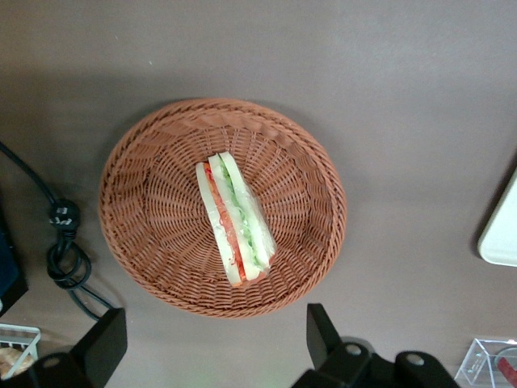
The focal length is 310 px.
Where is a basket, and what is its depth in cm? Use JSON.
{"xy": [146, 242], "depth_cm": 42.0}
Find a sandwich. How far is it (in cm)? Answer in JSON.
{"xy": [235, 218], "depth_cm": 33.0}
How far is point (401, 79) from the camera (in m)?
0.353
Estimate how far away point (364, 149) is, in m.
0.387
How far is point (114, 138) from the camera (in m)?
0.385
